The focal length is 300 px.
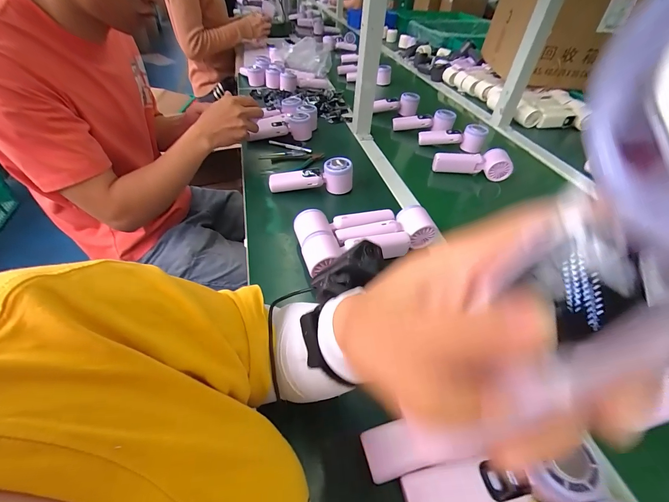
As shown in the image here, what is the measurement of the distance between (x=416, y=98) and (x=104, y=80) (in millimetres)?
795

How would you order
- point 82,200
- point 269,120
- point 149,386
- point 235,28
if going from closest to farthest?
point 149,386 → point 82,200 → point 269,120 → point 235,28

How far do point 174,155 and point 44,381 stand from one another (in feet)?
1.782

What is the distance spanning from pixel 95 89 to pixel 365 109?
62.3cm

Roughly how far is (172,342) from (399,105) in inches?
37.96

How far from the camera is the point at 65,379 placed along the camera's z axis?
0.152 metres

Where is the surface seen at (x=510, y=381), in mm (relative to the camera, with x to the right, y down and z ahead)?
(50, 37, 87)

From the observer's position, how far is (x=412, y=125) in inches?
33.89

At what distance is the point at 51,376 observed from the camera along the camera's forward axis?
14.9 centimetres

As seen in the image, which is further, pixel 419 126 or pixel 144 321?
pixel 419 126

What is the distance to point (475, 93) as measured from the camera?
3.553ft

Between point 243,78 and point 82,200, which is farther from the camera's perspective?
point 243,78

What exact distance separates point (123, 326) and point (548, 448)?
0.212 metres

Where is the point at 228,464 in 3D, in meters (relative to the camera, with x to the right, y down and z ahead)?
(-0.064, 0.129, 0.184)

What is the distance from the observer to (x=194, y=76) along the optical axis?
1398 mm

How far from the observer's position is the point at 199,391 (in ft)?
0.652

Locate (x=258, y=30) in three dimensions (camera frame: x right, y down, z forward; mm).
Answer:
(-372, -1085, 1499)

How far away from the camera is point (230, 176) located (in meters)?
1.315

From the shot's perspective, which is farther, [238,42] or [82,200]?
[238,42]

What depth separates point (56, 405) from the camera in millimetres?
144

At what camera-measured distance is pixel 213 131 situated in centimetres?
59.7

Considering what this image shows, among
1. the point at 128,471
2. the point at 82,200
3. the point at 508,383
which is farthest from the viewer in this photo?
the point at 82,200
